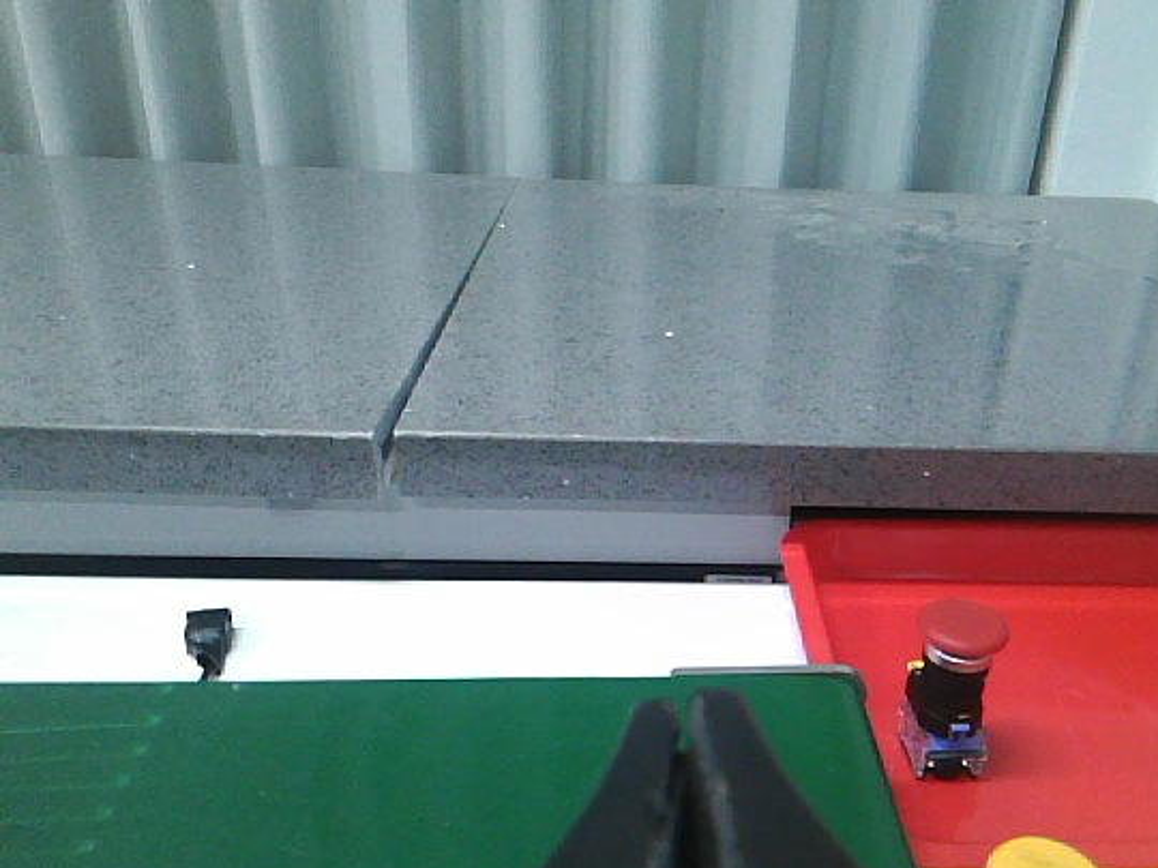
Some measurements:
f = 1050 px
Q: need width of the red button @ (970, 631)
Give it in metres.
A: ~0.036 m.
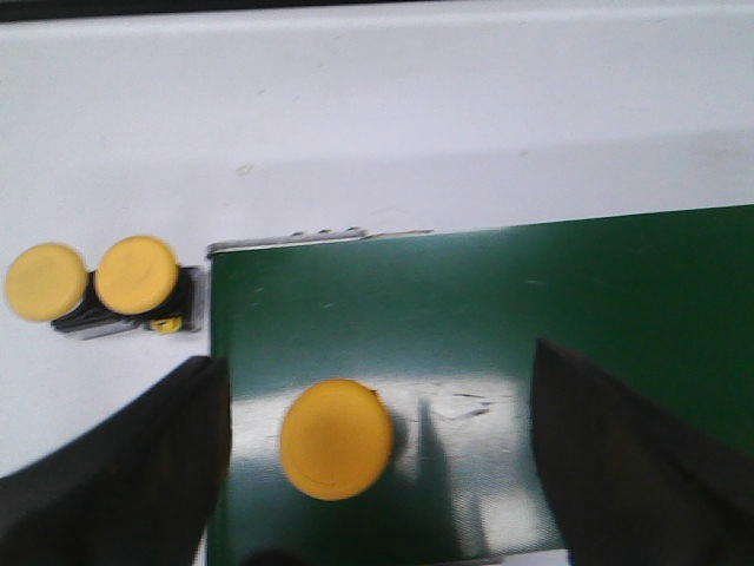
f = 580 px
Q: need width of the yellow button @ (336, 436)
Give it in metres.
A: ~0.039 m.
